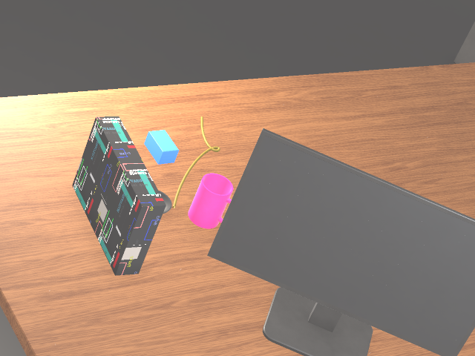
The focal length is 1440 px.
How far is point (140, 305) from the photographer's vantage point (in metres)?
2.855

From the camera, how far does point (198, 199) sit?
3.070 meters

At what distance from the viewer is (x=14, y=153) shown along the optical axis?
3080 millimetres

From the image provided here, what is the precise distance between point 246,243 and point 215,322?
171 millimetres

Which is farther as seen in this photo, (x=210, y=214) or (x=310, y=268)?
(x=210, y=214)

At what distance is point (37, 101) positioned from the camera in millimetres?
3240

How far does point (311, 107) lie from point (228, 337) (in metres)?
0.893

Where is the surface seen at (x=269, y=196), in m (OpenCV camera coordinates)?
(0.061, 0.037, 2.800)

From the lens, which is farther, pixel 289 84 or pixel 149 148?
pixel 289 84

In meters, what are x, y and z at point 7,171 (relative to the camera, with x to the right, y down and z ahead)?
(-0.482, -0.013, 3.028)

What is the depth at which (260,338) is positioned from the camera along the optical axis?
114.07 inches

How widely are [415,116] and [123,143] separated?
106.0cm

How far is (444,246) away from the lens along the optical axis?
2.770 meters

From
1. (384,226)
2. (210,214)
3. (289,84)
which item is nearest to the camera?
(384,226)

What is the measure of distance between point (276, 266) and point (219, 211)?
0.800 feet

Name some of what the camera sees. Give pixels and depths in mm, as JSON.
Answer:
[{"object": "monitor", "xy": [348, 254], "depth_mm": 2834}, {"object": "box", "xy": [118, 196], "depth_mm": 2869}]

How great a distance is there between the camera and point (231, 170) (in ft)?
10.779

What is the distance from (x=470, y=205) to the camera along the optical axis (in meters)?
3.494
